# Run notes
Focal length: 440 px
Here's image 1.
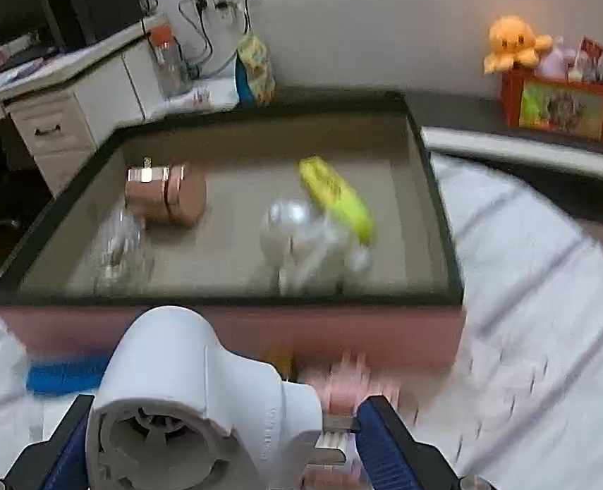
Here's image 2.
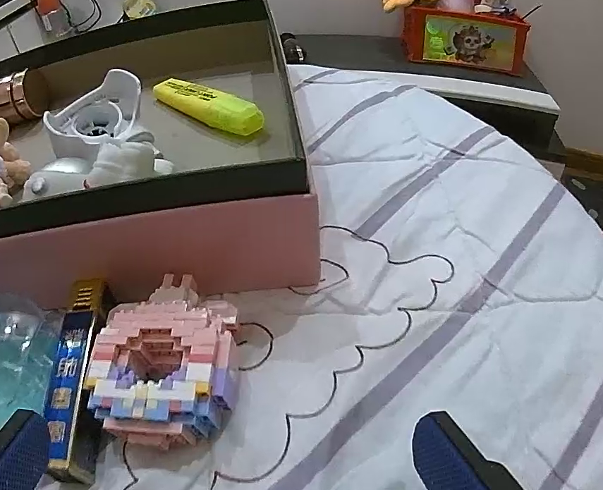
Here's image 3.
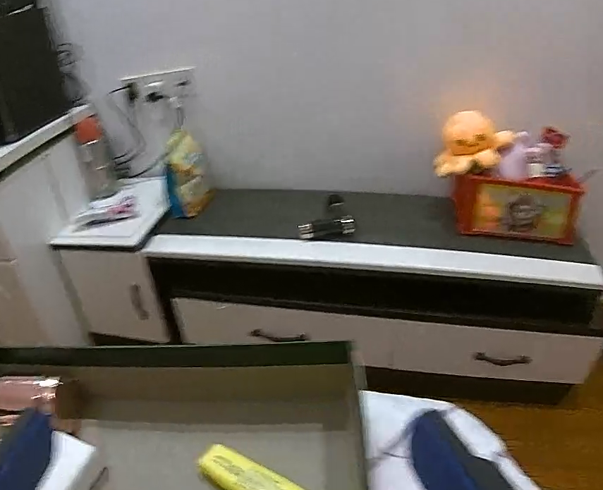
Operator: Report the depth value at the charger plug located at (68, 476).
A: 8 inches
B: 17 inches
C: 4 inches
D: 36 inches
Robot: A
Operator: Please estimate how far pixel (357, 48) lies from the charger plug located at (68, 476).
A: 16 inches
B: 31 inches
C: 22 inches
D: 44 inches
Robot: D
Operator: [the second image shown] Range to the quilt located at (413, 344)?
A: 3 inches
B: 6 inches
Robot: B
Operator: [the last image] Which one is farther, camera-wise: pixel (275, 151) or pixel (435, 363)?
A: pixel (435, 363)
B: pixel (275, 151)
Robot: B
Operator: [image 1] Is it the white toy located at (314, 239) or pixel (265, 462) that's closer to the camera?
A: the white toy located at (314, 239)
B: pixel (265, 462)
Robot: B
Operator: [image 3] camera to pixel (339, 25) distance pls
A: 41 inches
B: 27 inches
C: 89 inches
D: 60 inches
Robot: A
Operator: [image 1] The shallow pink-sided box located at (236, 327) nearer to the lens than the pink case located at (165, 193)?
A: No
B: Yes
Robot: B
